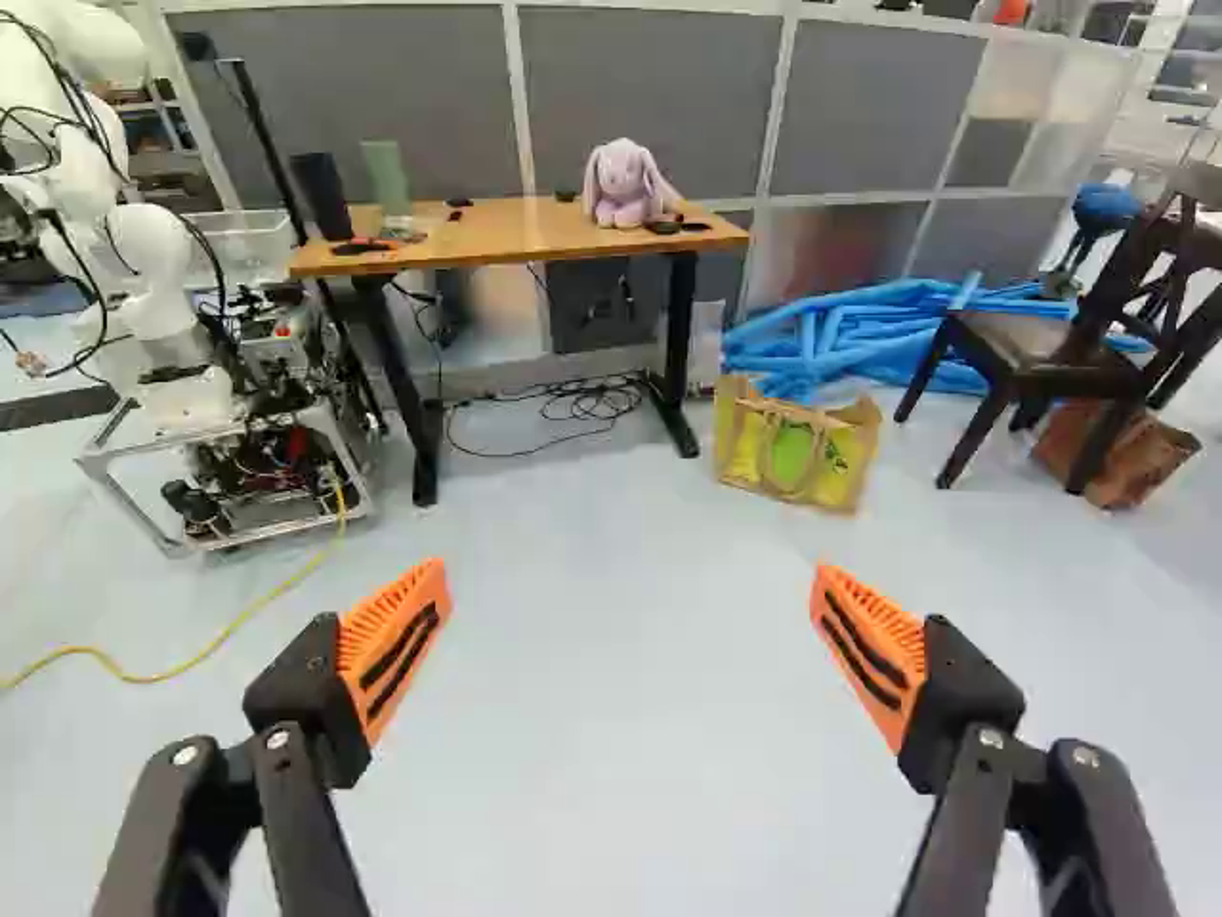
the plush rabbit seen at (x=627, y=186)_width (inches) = 8.2
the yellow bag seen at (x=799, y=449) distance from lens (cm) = 138.8
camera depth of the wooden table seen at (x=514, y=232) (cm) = 115.1
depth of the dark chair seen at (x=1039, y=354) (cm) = 126.7
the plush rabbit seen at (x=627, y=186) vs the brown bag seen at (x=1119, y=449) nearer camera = plush rabbit
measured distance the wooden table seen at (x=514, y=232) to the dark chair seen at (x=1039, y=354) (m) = 1.472
